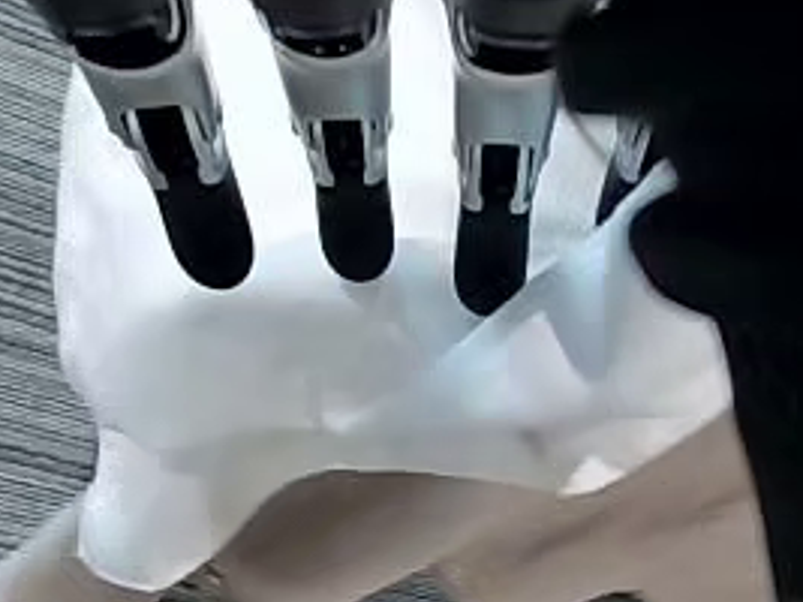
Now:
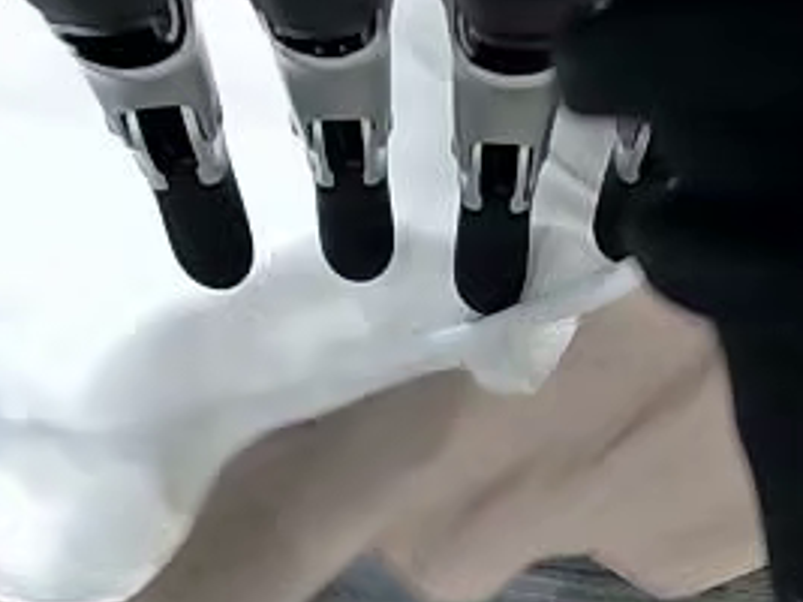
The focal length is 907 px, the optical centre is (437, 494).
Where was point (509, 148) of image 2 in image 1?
on the gripper
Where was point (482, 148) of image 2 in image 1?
on the gripper
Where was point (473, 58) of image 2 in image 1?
on the gripper
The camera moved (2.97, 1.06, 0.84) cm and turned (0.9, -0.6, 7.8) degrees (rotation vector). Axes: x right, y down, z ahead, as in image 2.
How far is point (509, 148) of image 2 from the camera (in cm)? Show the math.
Same point in image 1: it moves with the camera, so can't triangulate
Depth ≈ 15.4 cm
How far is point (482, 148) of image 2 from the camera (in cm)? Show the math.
Same point in image 1: it moves with the camera, so can't triangulate
Depth ≈ 15.5 cm
